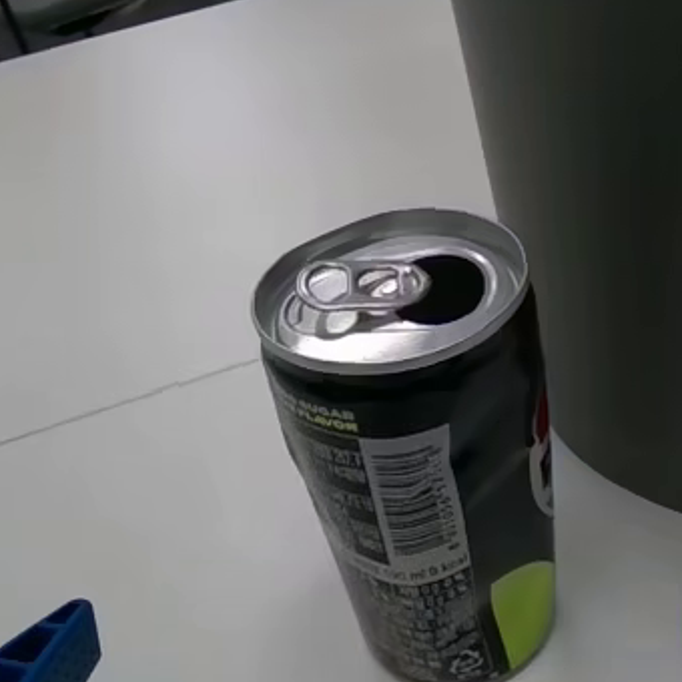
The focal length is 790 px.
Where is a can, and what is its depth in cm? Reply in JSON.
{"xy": [412, 394], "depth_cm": 13.1}
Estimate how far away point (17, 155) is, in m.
0.548
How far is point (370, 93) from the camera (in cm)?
52.7
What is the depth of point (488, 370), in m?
0.136
